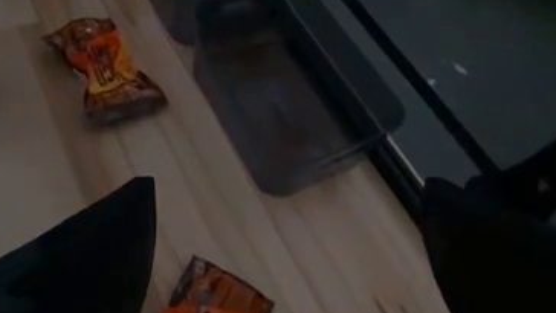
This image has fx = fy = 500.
Q: Farther one, point [272, 229] or point [408, 66]?
A: point [408, 66]
Q: From the viewpoint of this shot, is point [277, 81] under 110 centimetres away? Yes or no?
A: yes
Q: Depth to point [182, 115], please. Use cm.
A: 48.7 centimetres
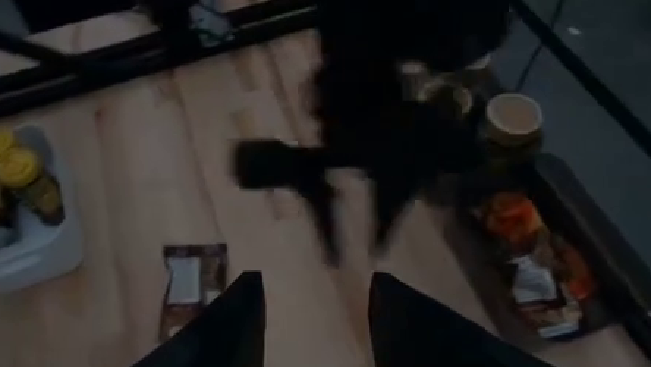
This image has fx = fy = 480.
Q: Farther one, point [189, 336] or point [261, 194]?
A: point [261, 194]
Q: From the viewpoint of this shot, is point [324, 306] under 100 centimetres away? Yes or no?
A: yes
Q: Depth to point [68, 316], please. Use cm.
A: 53.6 centimetres
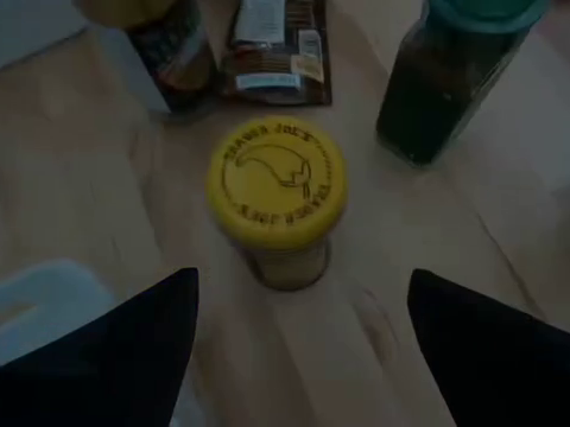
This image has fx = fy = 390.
Q: Farther one, point [358, 396] or point [297, 122]?
A: point [358, 396]
Q: From the viewpoint of this shot, is point [163, 82] under 10 centimetres away? Yes or no?
A: no
Q: Depth to point [31, 318], please. Use cm.
A: 18.0 centimetres
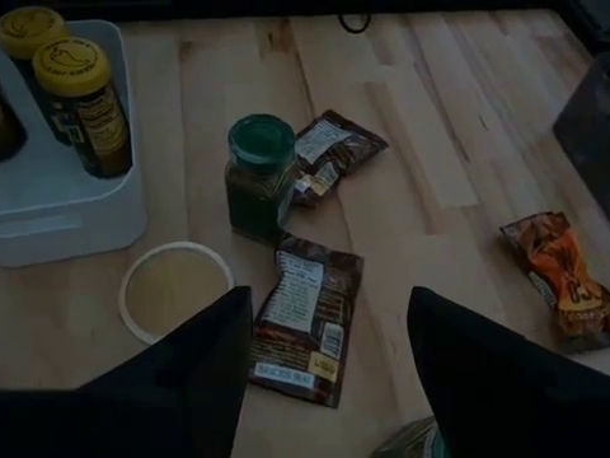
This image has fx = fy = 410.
Q: Farther one, point [522, 41] or point [549, 131]?
A: point [522, 41]
Q: From the viewpoint of this shot, is point [10, 135] under 50 centimetres away? Yes or no?
A: yes
Q: Depth to point [216, 38], please. Use cm.
A: 49.1 centimetres
